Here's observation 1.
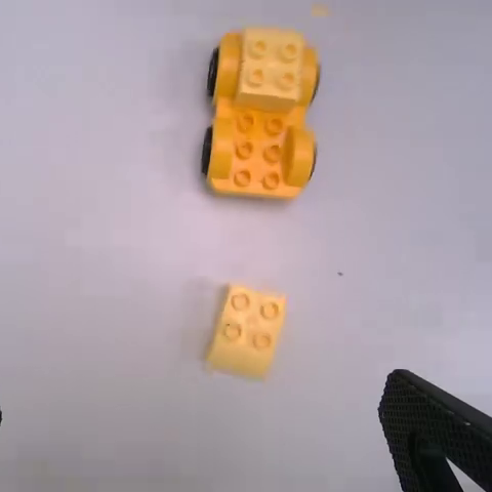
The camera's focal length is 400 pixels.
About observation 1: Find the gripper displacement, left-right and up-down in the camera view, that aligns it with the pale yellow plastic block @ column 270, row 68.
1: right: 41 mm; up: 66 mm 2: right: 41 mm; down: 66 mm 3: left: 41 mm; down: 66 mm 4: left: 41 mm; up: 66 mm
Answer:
1
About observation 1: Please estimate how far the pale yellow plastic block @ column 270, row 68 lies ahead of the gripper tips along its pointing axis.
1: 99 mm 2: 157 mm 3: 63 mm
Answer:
2
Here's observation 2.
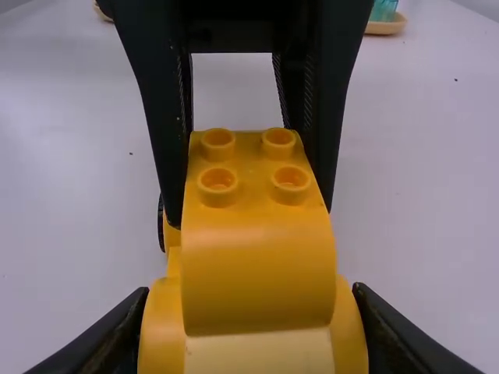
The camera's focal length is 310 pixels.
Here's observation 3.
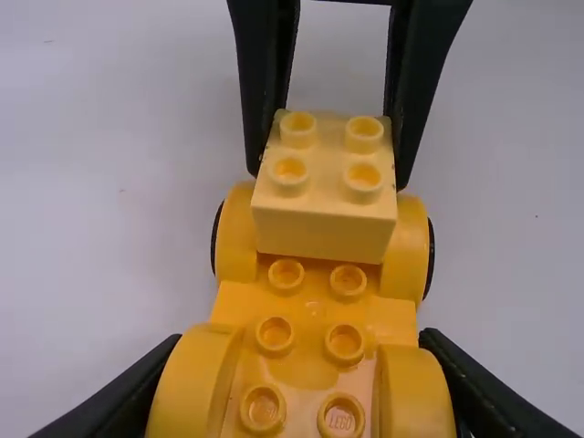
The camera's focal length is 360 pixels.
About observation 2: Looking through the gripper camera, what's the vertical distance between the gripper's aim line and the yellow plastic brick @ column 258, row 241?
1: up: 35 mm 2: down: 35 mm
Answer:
1
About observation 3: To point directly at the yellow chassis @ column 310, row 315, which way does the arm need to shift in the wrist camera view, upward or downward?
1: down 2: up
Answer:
2
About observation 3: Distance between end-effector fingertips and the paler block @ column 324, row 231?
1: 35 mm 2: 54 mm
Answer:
1
